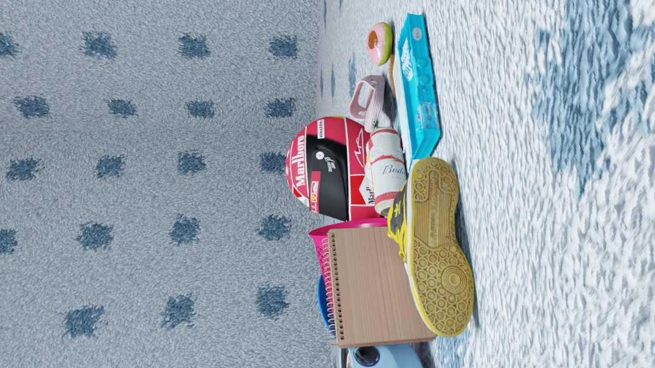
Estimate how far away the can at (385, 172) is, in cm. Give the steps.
Edges: (372, 132), (387, 215)
Physical span across the line of sight ~ 16.3 cm
Span in pixels = sqrt((387 - 372)**2 + (215 - 132)**2) = 84 px
Focal length ~ 560 px
Depth = focal length * physical span / span in pixels = 560 * 16.3 / 84 = 108.7 cm
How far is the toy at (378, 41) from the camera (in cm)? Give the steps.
Edges: (380, 22), (379, 65)
Physical span across the line of sight ~ 9.1 cm
Span in pixels = sqrt((380 - 379)**2 + (65 - 22)**2) = 43 px
Depth = focal length * physical span / span in pixels = 560 * 9.1 / 43 = 118.5 cm
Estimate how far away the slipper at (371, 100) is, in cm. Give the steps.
Edges: (383, 76), (364, 129)
Physical span across the line of sight ~ 12.3 cm
Span in pixels = sqrt((383 - 364)**2 + (129 - 76)**2) = 56 px
Depth = focal length * physical span / span in pixels = 560 * 12.3 / 56 = 123.0 cm
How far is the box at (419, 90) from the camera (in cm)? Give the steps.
Edges: (407, 13), (426, 157)
Physical span across the line of sight ~ 24.4 cm
Span in pixels = sqrt((426 - 407)**2 + (157 - 13)**2) = 145 px
Depth = focal length * physical span / span in pixels = 560 * 24.4 / 145 = 94.2 cm
